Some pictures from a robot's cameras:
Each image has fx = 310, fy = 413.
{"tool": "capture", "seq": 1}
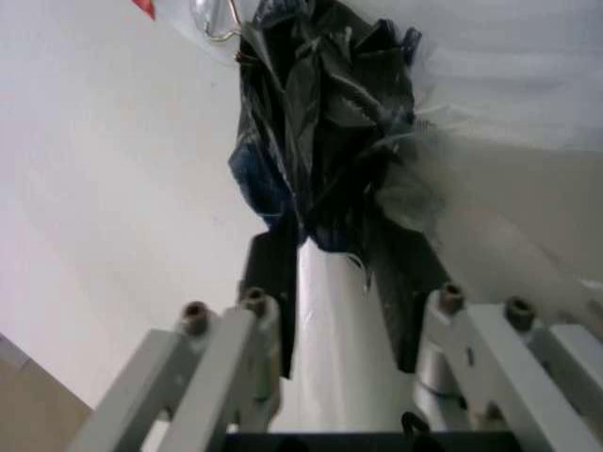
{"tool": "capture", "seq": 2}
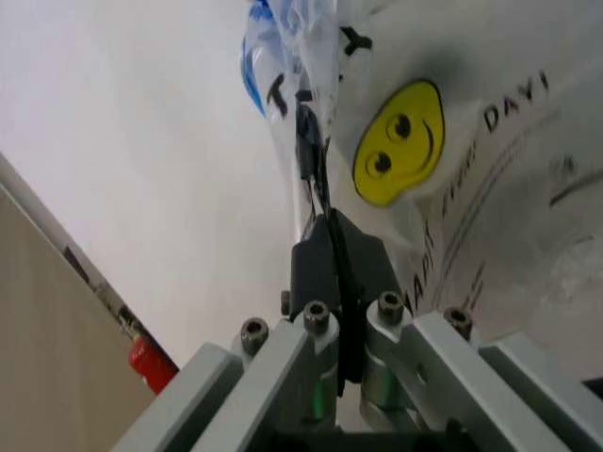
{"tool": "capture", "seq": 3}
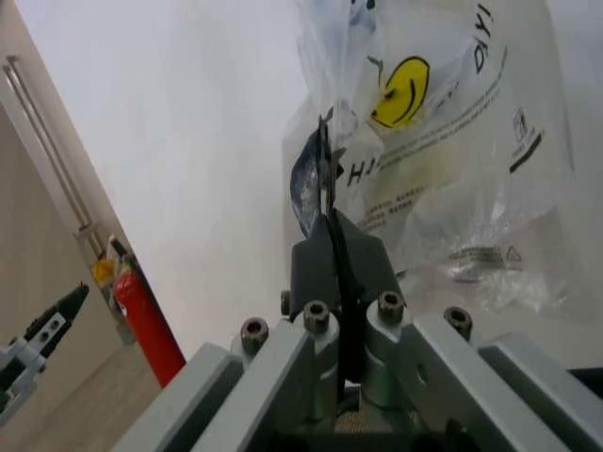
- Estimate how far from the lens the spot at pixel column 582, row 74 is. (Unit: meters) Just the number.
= 0.375
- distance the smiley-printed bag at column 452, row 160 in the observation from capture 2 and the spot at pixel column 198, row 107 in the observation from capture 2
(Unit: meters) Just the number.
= 0.363
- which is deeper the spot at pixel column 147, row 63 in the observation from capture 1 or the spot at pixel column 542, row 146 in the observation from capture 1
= spot at pixel column 147, row 63 in the observation from capture 1
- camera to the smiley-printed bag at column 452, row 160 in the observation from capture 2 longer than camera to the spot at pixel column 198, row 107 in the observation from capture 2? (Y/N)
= N
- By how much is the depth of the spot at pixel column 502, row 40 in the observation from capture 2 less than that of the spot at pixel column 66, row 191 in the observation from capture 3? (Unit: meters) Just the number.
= 2.749
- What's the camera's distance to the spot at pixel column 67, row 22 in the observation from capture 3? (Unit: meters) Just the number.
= 0.720
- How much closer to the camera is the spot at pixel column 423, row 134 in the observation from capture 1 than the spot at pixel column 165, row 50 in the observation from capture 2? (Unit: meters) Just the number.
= 0.331
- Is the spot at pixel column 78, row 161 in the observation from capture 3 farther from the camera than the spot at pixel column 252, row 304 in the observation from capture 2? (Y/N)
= Y
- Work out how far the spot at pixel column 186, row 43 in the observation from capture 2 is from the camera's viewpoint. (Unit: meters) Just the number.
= 0.436
